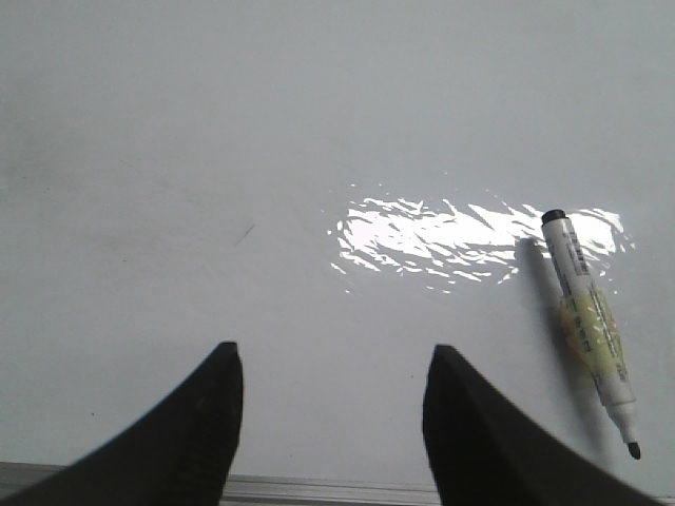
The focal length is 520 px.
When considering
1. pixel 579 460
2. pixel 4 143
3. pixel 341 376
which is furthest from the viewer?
pixel 4 143

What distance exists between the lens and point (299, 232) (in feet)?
0.998

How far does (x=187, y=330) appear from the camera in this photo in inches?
11.02

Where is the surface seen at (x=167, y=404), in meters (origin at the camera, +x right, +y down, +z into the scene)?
(-0.027, 0.028, 0.084)

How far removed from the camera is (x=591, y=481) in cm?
6.8

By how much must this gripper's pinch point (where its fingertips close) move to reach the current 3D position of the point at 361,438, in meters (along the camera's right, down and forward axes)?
(0.012, 0.071, 0.148)

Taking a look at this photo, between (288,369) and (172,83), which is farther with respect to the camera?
(172,83)

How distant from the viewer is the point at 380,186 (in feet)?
1.047

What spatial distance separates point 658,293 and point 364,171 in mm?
185

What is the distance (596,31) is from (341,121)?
0.664ft

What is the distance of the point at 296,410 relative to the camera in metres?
0.268

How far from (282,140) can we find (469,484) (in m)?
0.265

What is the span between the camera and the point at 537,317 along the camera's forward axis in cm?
29.4

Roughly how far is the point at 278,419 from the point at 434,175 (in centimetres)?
16.9

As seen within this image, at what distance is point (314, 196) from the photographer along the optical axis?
0.314 m

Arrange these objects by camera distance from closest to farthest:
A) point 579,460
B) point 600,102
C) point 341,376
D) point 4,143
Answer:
point 579,460 → point 341,376 → point 4,143 → point 600,102

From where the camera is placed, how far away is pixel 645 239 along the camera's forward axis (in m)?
0.317

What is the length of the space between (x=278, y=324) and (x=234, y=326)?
2.4 cm

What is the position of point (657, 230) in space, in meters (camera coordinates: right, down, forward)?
(0.195, -0.001, 0.320)

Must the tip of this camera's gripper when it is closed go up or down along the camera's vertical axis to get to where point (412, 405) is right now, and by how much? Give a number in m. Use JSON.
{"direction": "down", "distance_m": 0.057}

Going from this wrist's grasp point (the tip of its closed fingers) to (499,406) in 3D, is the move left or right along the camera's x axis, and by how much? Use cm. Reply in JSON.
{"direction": "right", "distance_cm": 2.7}

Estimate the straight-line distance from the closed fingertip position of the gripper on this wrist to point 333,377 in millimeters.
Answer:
164

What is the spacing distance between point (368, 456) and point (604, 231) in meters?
0.193

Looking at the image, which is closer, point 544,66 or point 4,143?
point 4,143

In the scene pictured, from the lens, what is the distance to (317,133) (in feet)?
1.085

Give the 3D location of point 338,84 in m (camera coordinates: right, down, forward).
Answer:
(0.000, -0.098, 0.346)

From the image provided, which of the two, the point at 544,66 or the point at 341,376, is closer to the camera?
the point at 341,376
